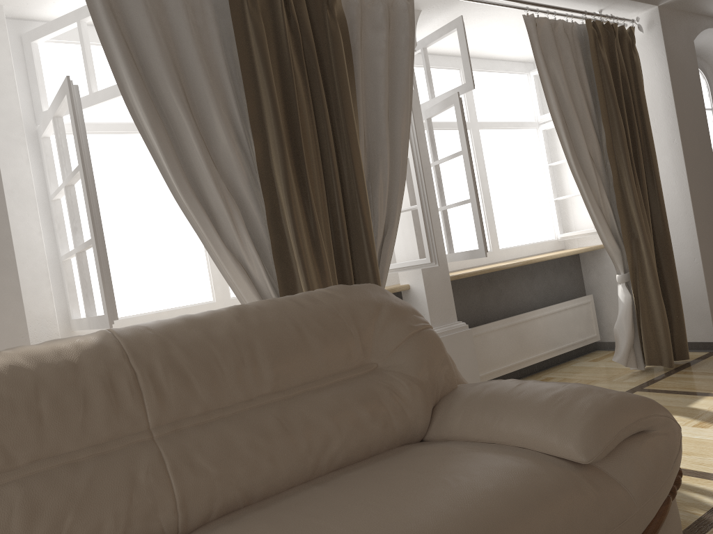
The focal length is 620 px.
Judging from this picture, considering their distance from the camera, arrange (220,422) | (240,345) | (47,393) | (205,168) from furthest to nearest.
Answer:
1. (205,168)
2. (240,345)
3. (220,422)
4. (47,393)

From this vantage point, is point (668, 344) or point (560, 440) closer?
point (560, 440)

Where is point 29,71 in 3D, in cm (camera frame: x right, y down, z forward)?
(-146, -87, 275)

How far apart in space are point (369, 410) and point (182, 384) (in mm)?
469

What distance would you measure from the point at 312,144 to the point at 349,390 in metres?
1.26

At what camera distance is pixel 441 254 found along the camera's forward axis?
3451 mm

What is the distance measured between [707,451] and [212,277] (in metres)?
2.34

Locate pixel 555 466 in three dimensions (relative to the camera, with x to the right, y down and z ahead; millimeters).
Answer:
(422, 425, 1312)

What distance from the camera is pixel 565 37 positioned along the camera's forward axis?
146 inches

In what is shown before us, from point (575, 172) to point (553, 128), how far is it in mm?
1269

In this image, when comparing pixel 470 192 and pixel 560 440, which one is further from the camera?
pixel 470 192

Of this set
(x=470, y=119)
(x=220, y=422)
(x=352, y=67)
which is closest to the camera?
(x=220, y=422)

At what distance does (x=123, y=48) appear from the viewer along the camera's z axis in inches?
85.2

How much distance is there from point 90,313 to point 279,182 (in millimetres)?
936

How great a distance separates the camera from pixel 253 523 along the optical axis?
1.24m

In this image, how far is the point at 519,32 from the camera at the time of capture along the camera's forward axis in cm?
410

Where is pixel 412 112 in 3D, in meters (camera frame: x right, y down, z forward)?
(0.29, -0.79, 3.17)

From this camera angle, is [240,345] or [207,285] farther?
[207,285]

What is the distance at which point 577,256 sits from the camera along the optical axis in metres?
4.77

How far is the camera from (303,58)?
2556mm

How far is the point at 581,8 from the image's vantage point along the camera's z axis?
3856 mm

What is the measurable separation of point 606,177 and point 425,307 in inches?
58.2

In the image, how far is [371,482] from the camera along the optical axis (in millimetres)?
1341
